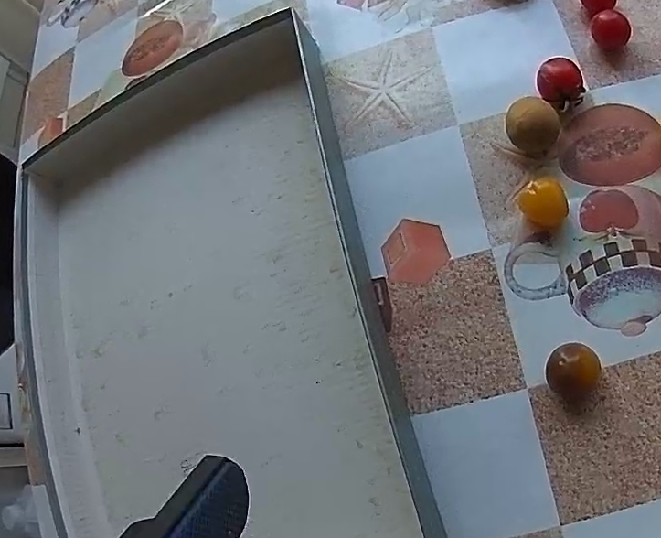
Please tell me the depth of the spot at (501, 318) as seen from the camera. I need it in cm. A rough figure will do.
roughly 24 cm
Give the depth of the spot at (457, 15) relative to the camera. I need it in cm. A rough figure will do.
roughly 28 cm
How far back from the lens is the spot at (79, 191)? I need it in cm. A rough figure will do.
roughly 36 cm
